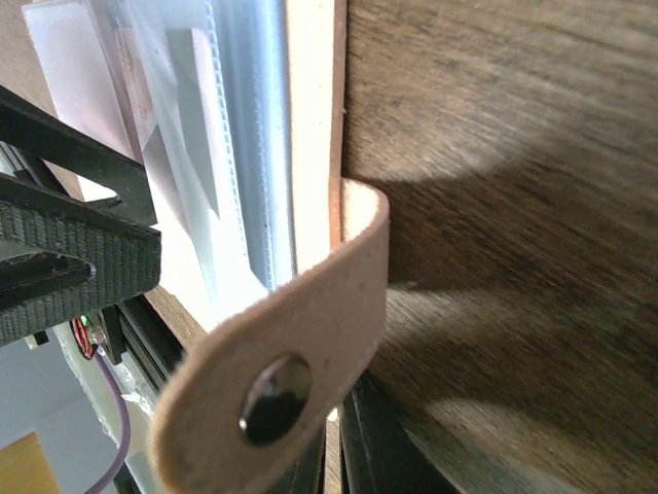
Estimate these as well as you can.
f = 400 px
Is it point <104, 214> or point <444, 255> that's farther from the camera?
That would be point <104, 214>.
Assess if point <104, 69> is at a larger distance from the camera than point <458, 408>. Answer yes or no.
yes
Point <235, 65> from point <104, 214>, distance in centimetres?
I get 4.7 cm.
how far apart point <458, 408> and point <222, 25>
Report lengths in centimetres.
Approximately 8.4 cm.
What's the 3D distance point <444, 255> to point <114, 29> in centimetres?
Approximately 11.0 cm.
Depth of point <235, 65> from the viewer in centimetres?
The depth is 7.5 cm.
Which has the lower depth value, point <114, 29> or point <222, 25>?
Should be point <222, 25>.
